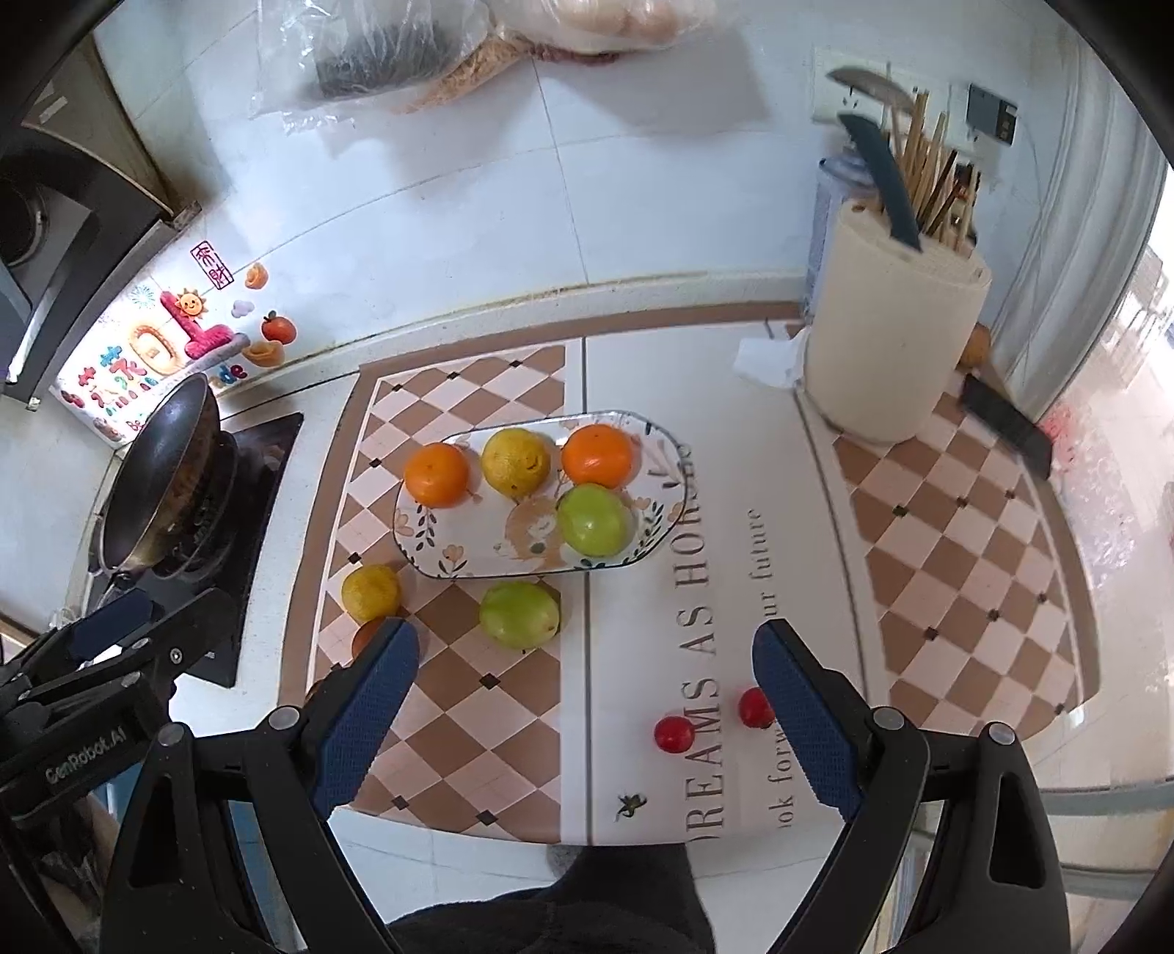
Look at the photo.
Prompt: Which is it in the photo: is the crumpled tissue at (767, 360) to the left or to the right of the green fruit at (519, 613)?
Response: right

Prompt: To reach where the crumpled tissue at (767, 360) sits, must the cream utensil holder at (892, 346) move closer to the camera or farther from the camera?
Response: farther

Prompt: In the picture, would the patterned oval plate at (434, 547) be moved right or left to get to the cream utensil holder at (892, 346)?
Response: right

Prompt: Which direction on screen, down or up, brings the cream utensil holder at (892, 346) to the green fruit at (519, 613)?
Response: down

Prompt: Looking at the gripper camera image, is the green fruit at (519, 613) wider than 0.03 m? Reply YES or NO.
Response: YES

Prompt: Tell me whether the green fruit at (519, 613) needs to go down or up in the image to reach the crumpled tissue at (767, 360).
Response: up

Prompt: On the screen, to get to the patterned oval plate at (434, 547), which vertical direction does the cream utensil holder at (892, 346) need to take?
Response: down

